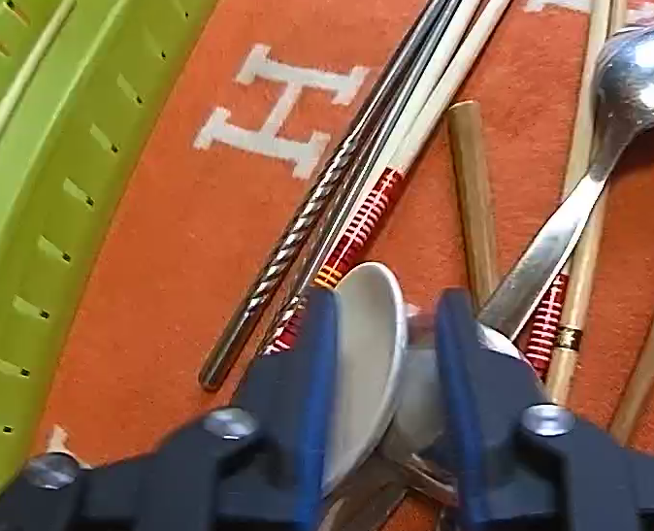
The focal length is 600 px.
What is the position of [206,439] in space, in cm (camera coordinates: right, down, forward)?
(-1.7, 2.5, 8.0)

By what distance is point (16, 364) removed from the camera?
170 mm

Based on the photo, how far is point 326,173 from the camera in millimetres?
177

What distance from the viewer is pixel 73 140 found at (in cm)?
17.4

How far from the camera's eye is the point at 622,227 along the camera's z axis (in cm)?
14.6

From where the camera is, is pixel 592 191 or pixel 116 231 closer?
pixel 592 191

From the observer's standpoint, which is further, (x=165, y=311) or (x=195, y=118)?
(x=195, y=118)

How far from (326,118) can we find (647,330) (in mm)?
117

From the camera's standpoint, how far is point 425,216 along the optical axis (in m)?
0.166

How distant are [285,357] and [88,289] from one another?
0.121 metres

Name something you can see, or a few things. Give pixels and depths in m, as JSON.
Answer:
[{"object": "large metal spoon", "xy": [647, 79], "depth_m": 0.144}, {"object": "white ceramic spoon", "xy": [369, 360], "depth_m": 0.123}, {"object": "twisted metal chopstick", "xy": [298, 234], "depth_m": 0.173}]

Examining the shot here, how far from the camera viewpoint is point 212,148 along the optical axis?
0.652 feet

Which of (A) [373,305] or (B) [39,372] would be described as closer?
(A) [373,305]

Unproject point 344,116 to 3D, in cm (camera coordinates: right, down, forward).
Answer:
(0.6, -4.8, 18.7)

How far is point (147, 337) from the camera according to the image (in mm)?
182

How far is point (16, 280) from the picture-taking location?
0.164 m

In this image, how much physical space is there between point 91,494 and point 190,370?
9.7 centimetres
